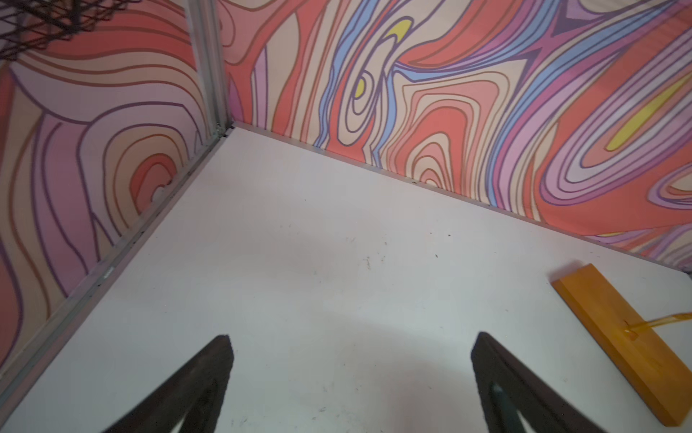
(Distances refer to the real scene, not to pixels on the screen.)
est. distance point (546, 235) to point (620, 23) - 36.4 cm
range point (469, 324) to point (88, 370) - 46.3 cm
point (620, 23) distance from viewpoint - 34.0 cm
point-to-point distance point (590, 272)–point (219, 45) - 80.1 cm
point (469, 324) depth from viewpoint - 36.9 cm
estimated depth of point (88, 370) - 24.1 cm
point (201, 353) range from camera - 8.0 cm
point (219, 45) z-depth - 42.5 cm
